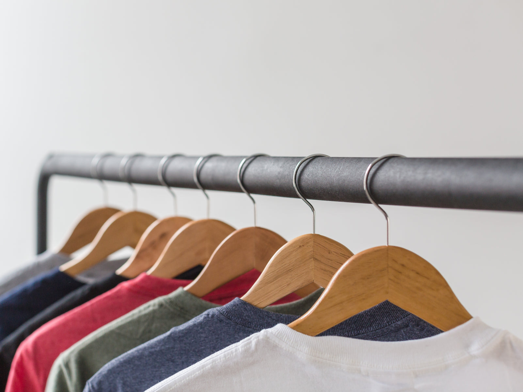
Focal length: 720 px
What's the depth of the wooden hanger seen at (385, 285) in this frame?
approx. 26.9 inches

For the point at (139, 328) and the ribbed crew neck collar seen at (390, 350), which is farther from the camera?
the point at (139, 328)

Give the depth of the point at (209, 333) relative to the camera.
approx. 29.1 inches

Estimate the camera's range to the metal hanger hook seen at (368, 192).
approx. 25.3 inches

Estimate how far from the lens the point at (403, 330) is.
approx. 28.0 inches

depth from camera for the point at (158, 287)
approx. 36.1 inches

